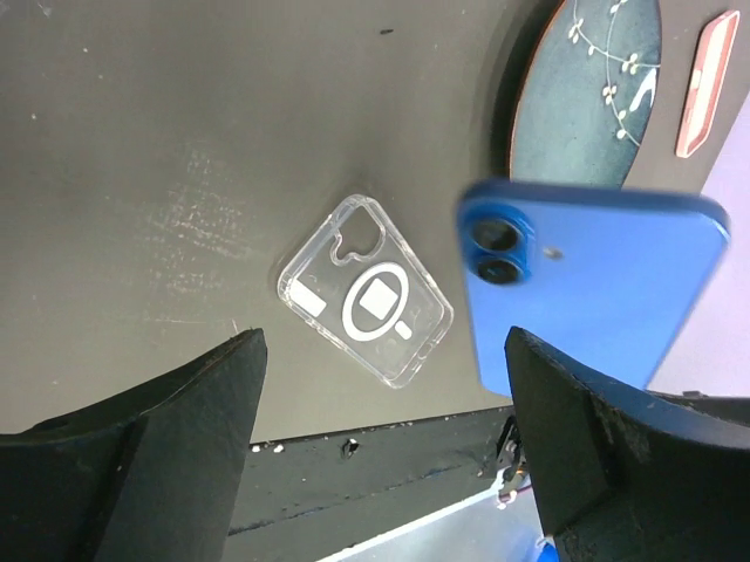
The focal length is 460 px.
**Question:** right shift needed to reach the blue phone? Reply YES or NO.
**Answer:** YES

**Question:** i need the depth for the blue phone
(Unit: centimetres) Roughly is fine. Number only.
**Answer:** 14

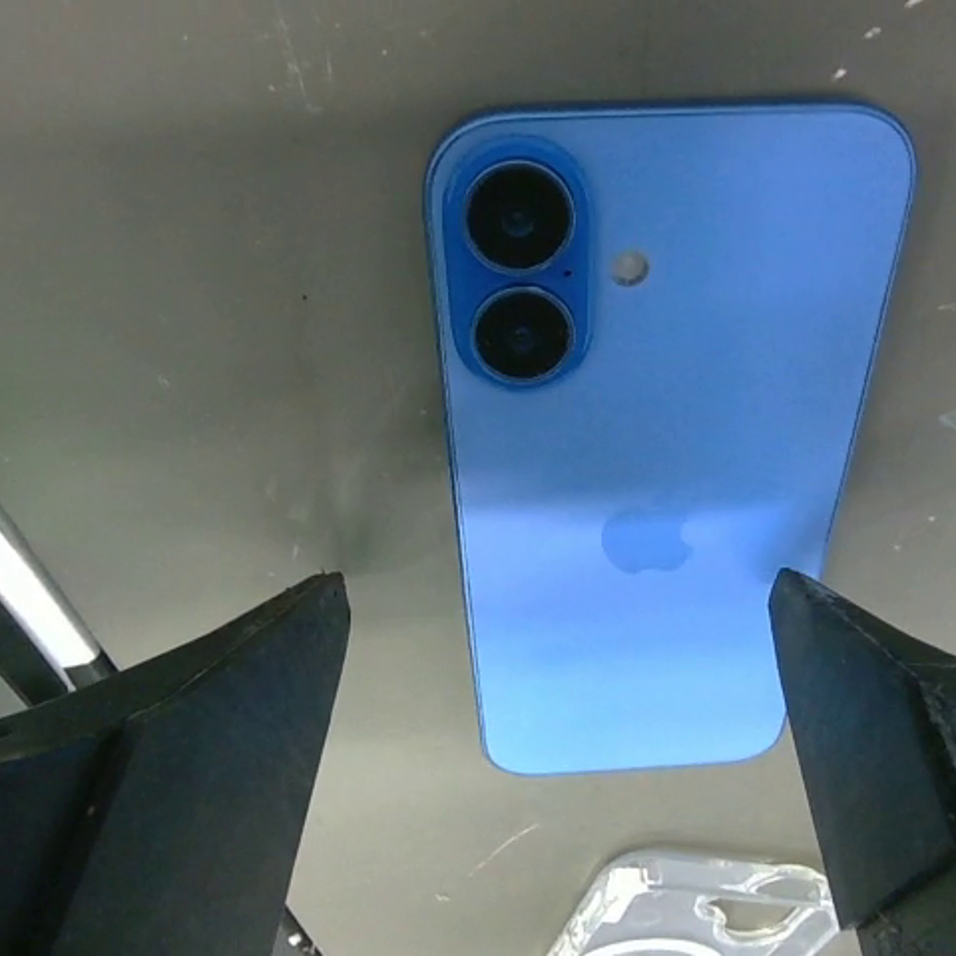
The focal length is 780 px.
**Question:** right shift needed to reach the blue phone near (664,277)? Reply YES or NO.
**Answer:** YES

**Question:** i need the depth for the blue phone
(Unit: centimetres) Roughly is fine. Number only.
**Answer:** 12

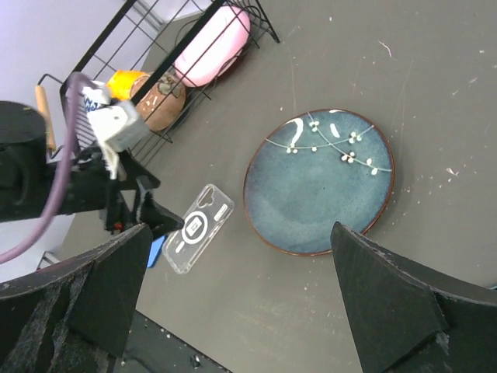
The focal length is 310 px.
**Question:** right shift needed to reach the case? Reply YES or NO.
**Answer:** NO

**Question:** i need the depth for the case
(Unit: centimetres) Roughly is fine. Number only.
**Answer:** 52

